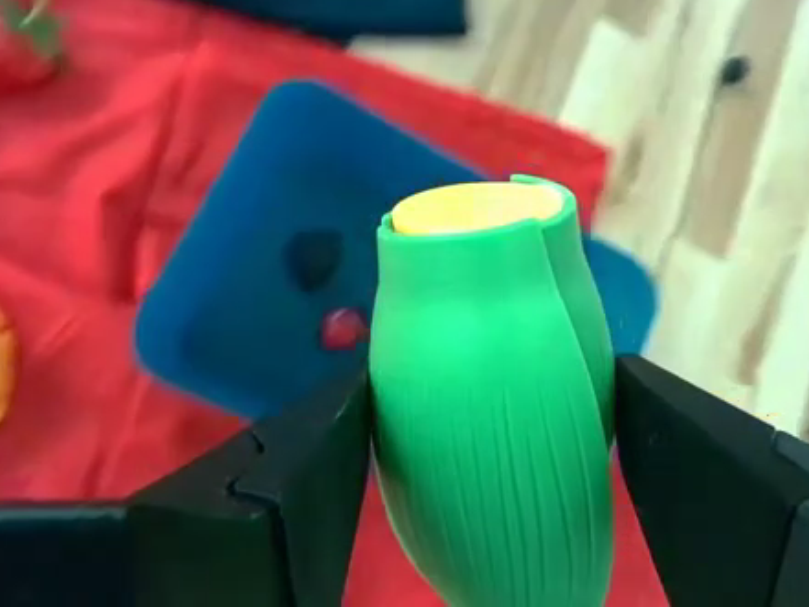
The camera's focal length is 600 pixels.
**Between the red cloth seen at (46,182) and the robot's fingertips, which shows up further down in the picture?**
In the picture, the robot's fingertips appear further down.

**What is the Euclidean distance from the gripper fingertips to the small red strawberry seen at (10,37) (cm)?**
It measures 25.6 cm.

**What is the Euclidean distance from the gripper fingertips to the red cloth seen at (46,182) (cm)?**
It measures 24.7 cm.

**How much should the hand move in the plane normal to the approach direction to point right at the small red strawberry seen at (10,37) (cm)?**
You'd move 18.8 cm left and 6.7 cm up.

